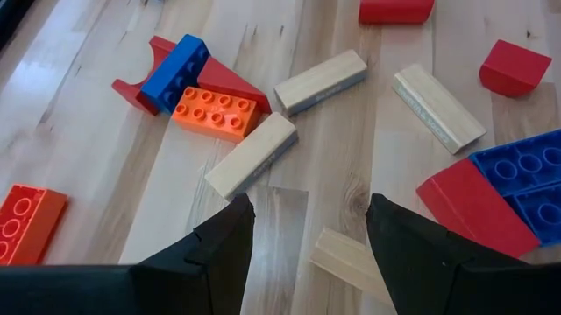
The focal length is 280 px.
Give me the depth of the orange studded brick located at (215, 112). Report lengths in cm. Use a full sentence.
The photo places the orange studded brick located at (215, 112) at a depth of 22.3 centimeters.
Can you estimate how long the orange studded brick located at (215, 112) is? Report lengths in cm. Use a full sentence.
The true length of the orange studded brick located at (215, 112), not its pixel size, is 6.8 centimeters.
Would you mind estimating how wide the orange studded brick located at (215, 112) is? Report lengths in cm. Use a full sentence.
The physical width of the orange studded brick located at (215, 112) comes out to 3.3 centimeters.
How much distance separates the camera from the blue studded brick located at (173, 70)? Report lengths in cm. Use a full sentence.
In camera coordinates, the blue studded brick located at (173, 70) has a depth of 23.1 centimeters.
